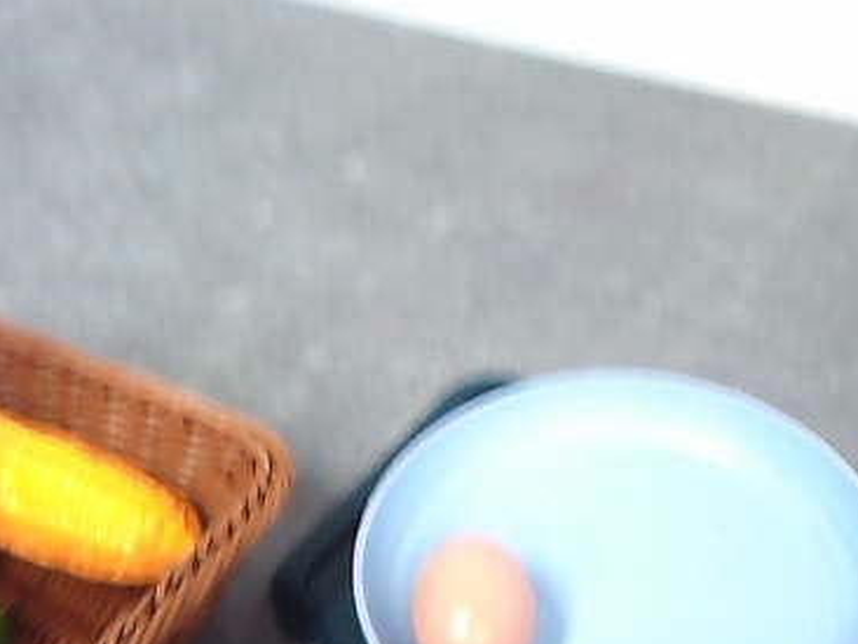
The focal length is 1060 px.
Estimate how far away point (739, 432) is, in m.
0.449
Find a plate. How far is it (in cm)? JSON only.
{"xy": [711, 556], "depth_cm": 41.7}
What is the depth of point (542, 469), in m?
0.447
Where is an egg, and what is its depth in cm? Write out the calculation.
Pixel: (477, 595)
Opposite edges: (413, 614), (535, 614)
Size in pixels = 535 - 413 = 122 px
Actual size ≈ 4.2 cm
Depth = focal length × actual size / size in pixels = 1060 × 4.2 / 122 = 36.5 cm
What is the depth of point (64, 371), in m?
0.425
